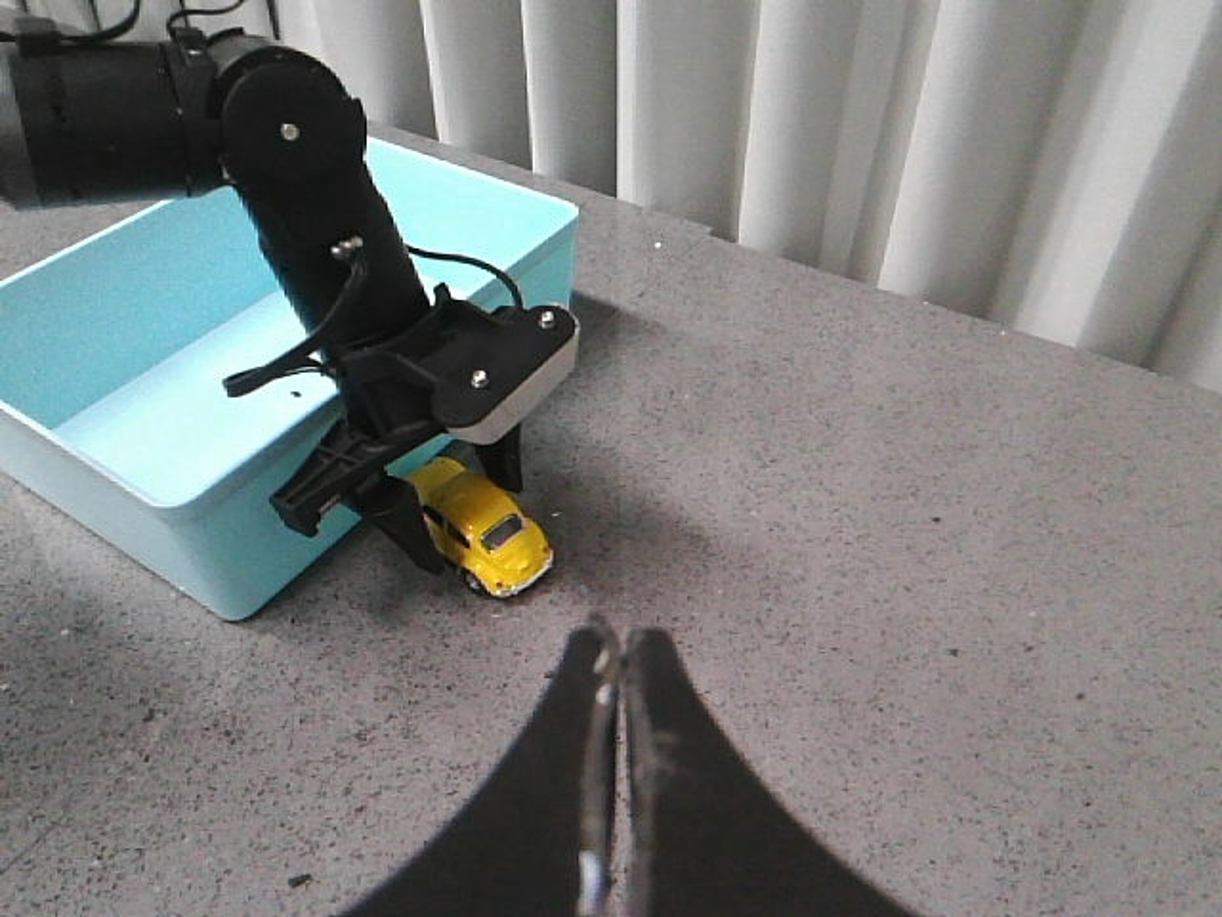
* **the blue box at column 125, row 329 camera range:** 61.9 cm.
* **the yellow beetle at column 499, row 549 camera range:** 48.7 cm.
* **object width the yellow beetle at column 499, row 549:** 4.8 cm.
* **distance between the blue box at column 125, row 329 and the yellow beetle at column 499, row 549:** 32.0 cm.
